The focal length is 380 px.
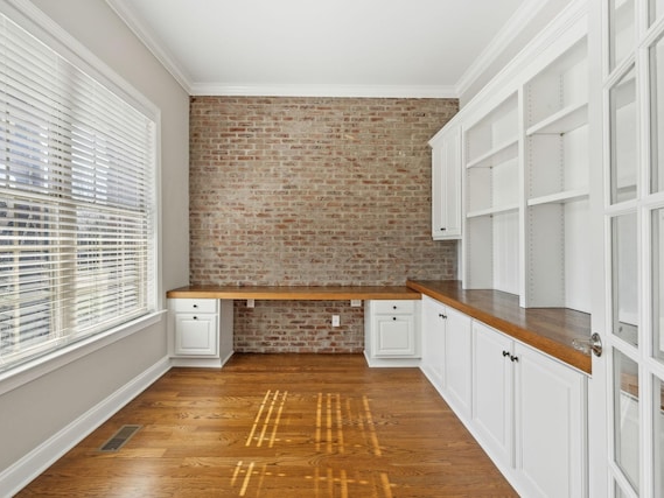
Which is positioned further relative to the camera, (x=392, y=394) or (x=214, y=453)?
(x=392, y=394)

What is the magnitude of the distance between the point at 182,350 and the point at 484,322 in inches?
111

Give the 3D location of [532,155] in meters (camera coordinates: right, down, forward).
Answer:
(1.25, -0.58, 2.36)

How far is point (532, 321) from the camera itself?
6.32 ft

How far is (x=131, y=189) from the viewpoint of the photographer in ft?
10.1

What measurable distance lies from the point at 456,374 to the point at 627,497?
172cm

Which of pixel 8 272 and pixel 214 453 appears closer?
pixel 8 272

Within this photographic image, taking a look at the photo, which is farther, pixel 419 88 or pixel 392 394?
pixel 419 88

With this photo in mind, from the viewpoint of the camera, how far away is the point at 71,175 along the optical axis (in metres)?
2.34

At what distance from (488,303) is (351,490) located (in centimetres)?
141

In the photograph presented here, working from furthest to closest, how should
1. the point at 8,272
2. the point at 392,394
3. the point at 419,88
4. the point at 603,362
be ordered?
the point at 419,88
the point at 392,394
the point at 8,272
the point at 603,362

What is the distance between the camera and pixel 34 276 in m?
2.03

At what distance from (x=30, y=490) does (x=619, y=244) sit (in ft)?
8.92

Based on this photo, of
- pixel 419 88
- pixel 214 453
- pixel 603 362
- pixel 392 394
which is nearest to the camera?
pixel 603 362

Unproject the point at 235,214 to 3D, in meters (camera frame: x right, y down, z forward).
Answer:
(-1.08, -0.39, 4.20)

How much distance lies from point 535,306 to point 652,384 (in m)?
1.55

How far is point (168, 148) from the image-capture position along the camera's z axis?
3.69 m

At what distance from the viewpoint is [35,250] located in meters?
2.03

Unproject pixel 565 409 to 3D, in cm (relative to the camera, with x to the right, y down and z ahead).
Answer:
(92, 63, 148)

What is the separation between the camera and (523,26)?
2879 mm

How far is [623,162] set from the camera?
103 cm

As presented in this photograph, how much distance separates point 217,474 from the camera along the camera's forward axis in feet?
6.63

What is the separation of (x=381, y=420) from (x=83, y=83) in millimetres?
2974
